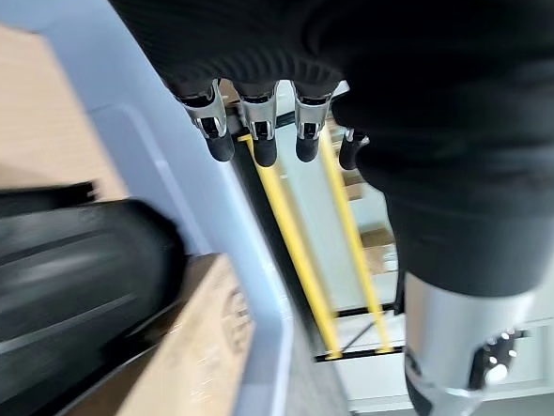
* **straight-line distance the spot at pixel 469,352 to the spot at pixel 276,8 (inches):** 3.3
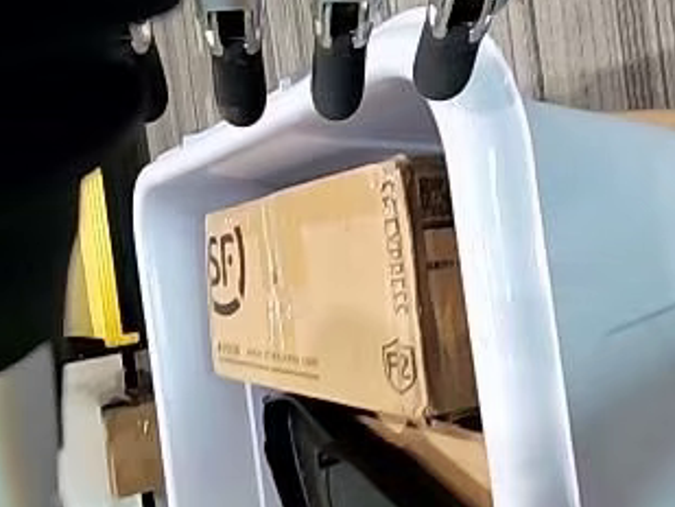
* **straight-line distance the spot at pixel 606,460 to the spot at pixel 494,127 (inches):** 5.8
